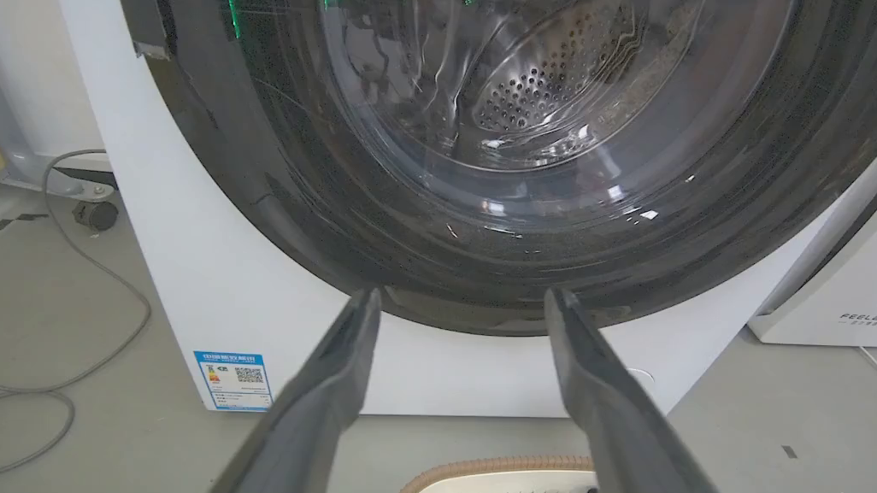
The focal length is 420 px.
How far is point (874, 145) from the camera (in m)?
0.281
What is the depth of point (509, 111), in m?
0.348
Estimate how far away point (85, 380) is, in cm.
53.4
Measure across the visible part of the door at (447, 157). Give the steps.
Real size ≈ 47.0 cm
Endpoints: (197, 157), (875, 157)
Apparent size = 875 - 197 = 678 px
